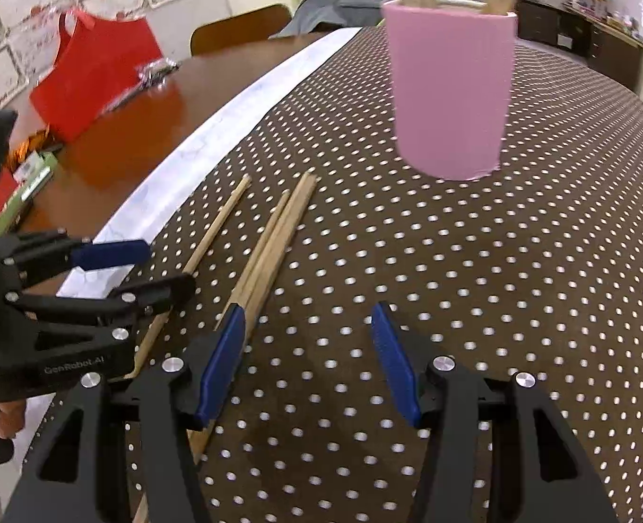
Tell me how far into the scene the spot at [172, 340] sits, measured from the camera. 5.6 inches
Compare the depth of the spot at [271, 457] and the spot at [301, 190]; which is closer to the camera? the spot at [271, 457]
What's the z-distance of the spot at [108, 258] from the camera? 6.0 inches
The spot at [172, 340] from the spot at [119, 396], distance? 3.3 inches
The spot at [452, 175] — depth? 6.6 inches
